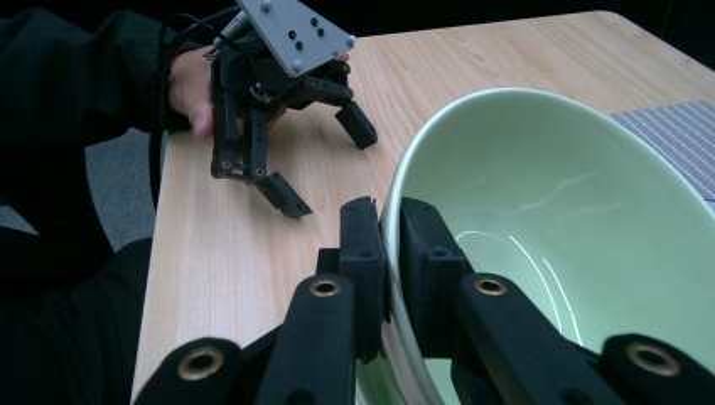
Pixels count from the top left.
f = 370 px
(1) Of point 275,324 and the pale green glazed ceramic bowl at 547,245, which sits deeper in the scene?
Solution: point 275,324
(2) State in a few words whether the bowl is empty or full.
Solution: Empty
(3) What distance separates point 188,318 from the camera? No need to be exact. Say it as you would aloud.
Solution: nine inches
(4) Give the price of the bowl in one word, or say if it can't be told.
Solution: Unknown
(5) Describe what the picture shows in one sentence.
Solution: A black gripper holds the rim of a tilted pale green bowl over a light wooden table, while a person in dark clothing holds another black gripper with a grey metal plate nearby.
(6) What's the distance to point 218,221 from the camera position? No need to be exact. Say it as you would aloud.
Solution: eleven inches
